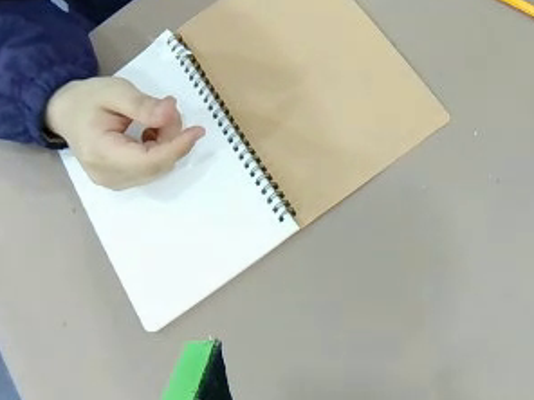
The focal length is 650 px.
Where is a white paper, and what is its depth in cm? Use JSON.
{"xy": [181, 235], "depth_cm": 48.8}
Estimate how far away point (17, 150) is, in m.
0.553
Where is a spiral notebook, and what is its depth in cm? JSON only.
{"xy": [309, 105], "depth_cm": 49.9}
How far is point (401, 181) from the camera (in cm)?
46.6
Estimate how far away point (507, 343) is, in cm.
41.6
